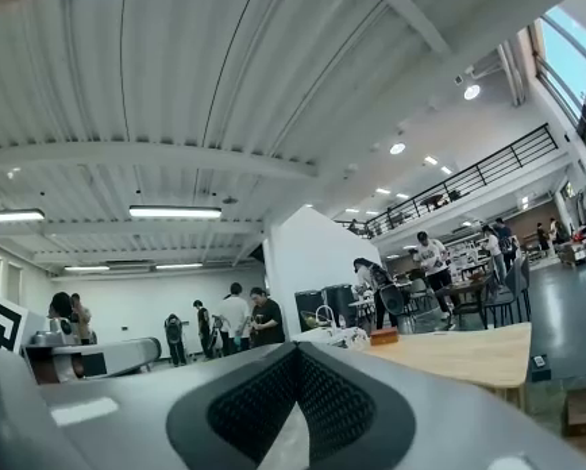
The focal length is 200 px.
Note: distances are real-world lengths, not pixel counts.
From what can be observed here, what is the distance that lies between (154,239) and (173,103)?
134.22 inches

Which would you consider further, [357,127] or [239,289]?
[239,289]

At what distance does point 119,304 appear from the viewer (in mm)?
4509

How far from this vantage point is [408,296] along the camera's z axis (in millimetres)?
3541

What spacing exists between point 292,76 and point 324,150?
3.516 ft

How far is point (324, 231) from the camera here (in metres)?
5.364

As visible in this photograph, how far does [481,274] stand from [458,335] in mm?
1638

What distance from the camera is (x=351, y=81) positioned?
1.481 metres

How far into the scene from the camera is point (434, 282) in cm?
272.4

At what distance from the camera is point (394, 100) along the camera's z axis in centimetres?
155.6

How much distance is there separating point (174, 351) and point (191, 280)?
6.653 ft

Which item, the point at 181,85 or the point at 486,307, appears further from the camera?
the point at 486,307

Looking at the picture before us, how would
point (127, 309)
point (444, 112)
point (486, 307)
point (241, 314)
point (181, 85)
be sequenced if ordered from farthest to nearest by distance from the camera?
point (444, 112)
point (127, 309)
point (241, 314)
point (486, 307)
point (181, 85)

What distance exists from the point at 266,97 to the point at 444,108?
23.770ft

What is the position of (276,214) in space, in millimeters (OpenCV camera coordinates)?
(-293, -363, 3524)

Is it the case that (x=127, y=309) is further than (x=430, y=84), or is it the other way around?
(x=127, y=309)

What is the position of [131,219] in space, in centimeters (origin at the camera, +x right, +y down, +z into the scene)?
(-269.6, -28.7, 295.2)

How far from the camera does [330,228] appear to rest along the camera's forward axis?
5505 mm

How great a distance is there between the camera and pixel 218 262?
19.832ft

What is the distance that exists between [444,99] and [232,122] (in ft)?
23.666

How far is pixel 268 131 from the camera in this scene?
1924 millimetres

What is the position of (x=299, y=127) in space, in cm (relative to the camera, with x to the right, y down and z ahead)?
(5.4, -108.1, 194.0)

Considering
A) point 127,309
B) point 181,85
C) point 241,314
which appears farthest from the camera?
point 127,309
